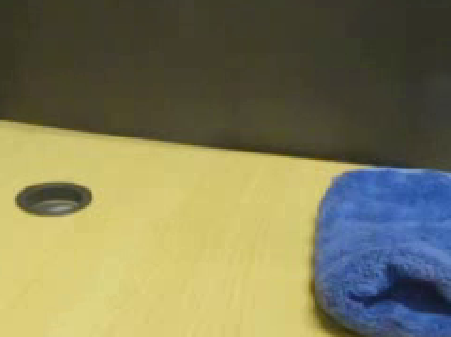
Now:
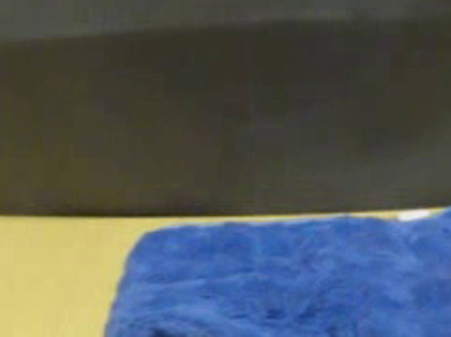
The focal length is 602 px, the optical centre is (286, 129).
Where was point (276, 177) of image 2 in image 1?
out of view
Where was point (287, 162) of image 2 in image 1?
out of view
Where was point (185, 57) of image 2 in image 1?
[396, 8]
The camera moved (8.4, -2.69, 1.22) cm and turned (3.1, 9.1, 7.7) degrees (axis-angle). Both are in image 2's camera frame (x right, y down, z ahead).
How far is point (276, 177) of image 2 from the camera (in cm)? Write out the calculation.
Same point in image 1: out of view, so can't triangulate
Estimated depth: about 55.0 cm
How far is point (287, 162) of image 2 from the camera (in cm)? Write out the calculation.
Same point in image 1: out of view, so can't triangulate
Estimated depth: about 54.6 cm
